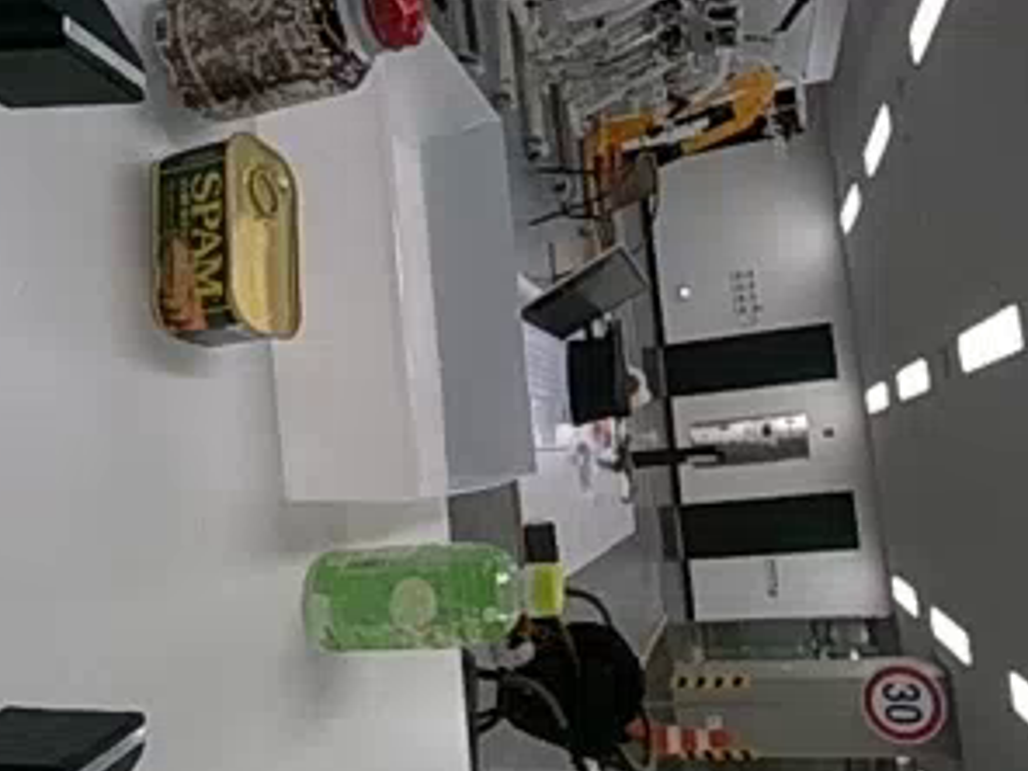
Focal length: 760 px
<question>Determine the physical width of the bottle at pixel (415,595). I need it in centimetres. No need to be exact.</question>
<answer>roughly 6 centimetres</answer>
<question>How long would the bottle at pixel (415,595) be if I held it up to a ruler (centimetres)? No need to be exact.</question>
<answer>Best guess, 16 centimetres.</answer>
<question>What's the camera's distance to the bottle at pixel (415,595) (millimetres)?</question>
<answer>Looks like 445 millimetres.</answer>
